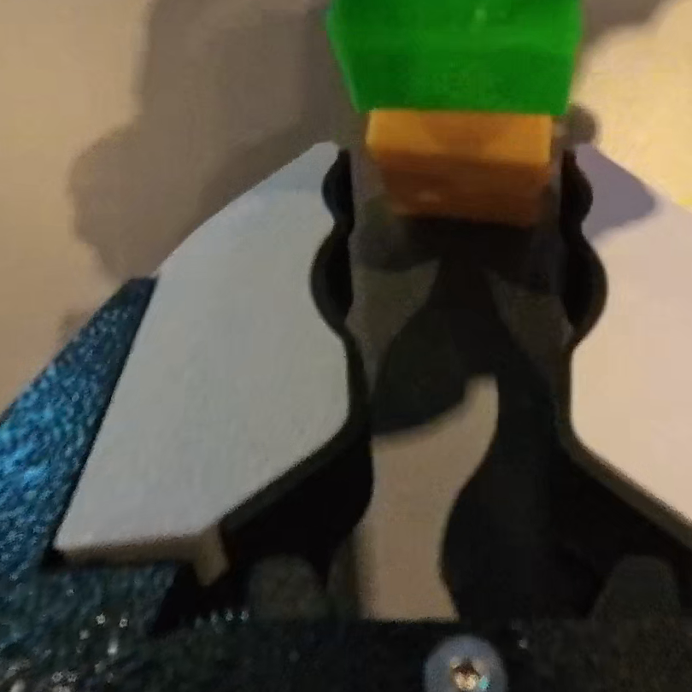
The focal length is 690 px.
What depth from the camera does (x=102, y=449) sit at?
0.08 metres

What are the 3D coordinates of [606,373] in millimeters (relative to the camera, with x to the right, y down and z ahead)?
(30, 3, 78)

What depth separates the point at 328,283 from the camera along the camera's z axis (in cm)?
9.9

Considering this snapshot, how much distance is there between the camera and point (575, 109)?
145mm

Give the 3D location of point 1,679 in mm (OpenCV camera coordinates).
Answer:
(-25, 24, 64)

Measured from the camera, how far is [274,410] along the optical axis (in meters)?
0.08

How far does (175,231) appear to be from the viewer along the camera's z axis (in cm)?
16.1

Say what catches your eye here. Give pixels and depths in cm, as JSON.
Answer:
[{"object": "small orange block", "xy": [459, 176], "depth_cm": 11.1}]

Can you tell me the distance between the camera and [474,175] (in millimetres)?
110

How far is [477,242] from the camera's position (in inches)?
5.78

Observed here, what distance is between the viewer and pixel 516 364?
0.14 metres
